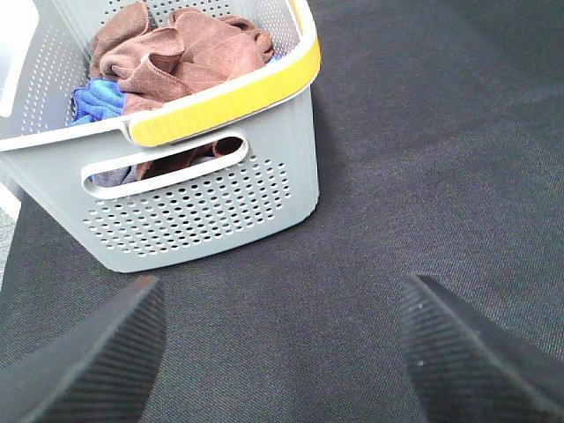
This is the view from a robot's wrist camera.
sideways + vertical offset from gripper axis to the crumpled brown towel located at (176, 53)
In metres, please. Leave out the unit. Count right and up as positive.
[-0.107, 0.045]
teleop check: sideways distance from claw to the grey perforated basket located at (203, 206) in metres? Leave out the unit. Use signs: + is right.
-0.062
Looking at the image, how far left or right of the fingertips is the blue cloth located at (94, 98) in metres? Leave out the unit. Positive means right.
-0.199
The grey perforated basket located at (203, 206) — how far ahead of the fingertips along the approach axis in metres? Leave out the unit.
0.238
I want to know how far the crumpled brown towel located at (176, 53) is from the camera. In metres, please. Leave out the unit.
0.474
